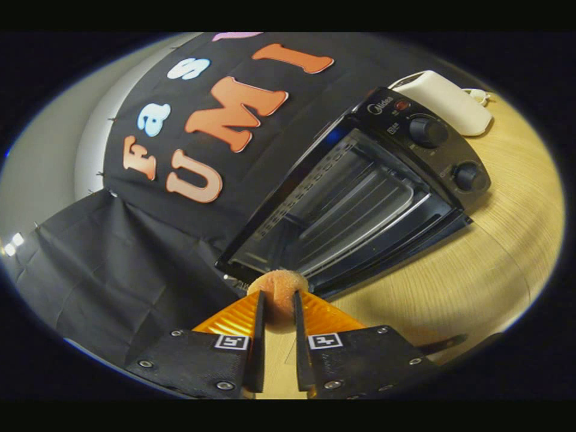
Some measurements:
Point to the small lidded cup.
I can't spot any small lidded cup.
door visible?
yes
